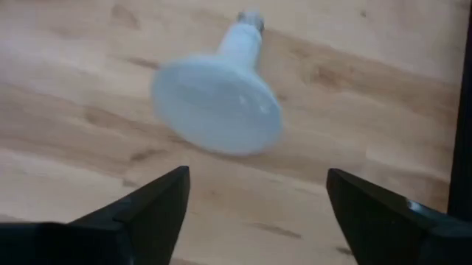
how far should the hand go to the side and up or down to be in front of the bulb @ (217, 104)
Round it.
left 2 centimetres and up 2 centimetres
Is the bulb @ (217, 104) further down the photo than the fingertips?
no
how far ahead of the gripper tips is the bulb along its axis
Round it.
4 centimetres
